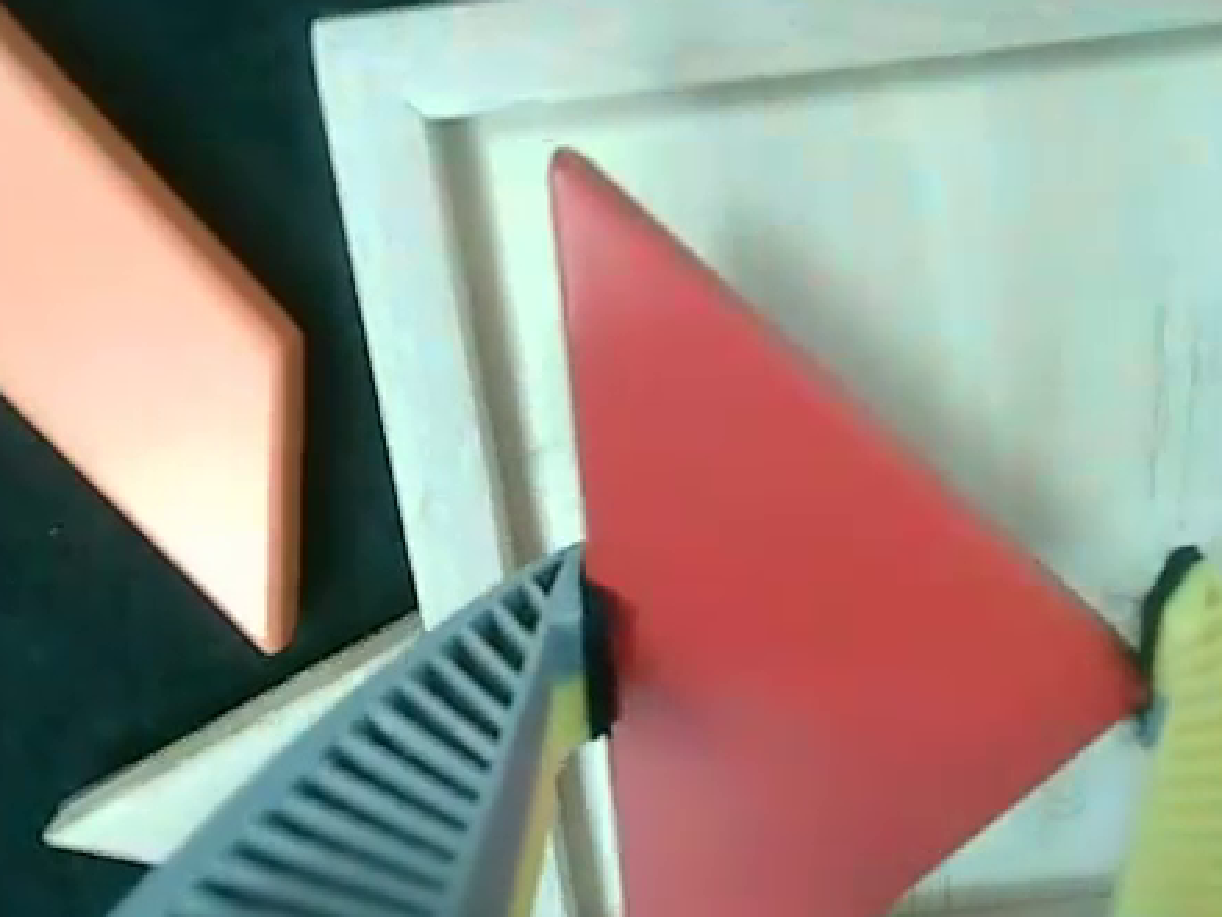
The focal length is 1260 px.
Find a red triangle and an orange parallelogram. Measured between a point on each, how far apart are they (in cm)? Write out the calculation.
Red triangle: pixel (748, 496), depth: about 11.4 cm
Orange parallelogram: pixel (112, 298), depth: about 12.7 cm
Offset in the image plane: about 6.6 cm
Depth offset = 12.7 - 11.4 = 1.3 cm
Distance = sqrt(offset in the image plane^2 + depth offset^2) = sqrt(6.6^2 + 1.3^2) = 6.7 cm
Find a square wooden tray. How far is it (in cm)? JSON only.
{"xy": [942, 6], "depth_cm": 12.0}
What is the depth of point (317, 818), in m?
0.09
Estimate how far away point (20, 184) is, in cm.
12.4
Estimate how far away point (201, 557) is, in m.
0.13
